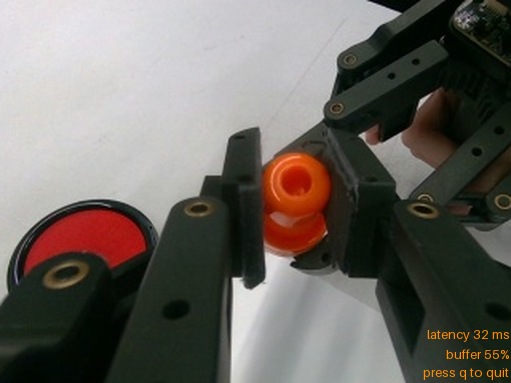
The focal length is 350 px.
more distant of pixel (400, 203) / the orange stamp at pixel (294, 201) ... orange stamp at pixel (294, 201)
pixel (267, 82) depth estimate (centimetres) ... 28.8
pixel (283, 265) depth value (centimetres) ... 19.7
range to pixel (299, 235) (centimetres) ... 10.4
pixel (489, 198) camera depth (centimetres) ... 10.4
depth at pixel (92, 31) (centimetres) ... 29.6
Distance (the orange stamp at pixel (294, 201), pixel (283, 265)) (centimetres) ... 10.6
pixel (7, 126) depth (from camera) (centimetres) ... 22.7
